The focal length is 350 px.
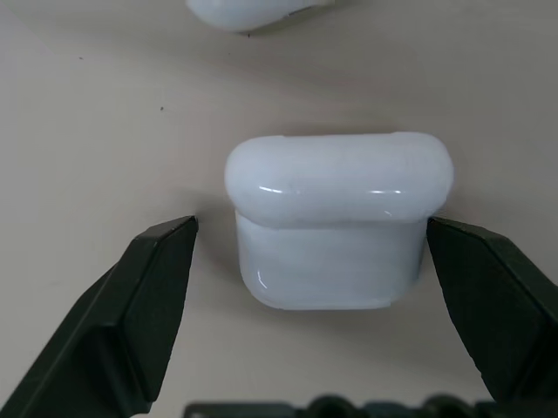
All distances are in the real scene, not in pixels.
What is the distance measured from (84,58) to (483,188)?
114 millimetres

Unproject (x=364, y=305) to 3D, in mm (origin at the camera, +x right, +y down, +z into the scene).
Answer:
(23, 26, 95)

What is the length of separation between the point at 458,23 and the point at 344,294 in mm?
75

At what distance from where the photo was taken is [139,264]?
0.07 meters

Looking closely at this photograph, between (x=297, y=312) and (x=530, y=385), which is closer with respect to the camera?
(x=530, y=385)

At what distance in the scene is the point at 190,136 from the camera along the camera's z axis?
0.09m

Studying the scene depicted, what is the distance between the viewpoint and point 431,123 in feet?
0.30

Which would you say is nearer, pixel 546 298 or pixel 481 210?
pixel 546 298

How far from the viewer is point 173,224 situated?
0.301 feet

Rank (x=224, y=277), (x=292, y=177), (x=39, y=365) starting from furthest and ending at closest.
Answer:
(x=224, y=277) → (x=292, y=177) → (x=39, y=365)

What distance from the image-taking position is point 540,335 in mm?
59

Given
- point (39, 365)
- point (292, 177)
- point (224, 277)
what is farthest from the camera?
point (224, 277)

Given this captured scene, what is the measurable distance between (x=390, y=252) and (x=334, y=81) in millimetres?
46

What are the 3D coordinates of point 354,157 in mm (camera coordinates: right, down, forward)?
(16, -12, 75)

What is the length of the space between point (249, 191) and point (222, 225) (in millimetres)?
29

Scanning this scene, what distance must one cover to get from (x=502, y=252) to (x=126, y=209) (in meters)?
0.10

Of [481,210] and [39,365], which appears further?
[481,210]

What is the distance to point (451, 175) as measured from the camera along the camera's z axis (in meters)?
0.08

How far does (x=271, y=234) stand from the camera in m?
0.09

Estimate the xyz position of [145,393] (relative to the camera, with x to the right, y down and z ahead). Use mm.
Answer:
(-27, 36, 67)

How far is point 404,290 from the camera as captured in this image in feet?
0.30

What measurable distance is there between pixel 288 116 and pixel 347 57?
2.1cm

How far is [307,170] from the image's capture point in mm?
75
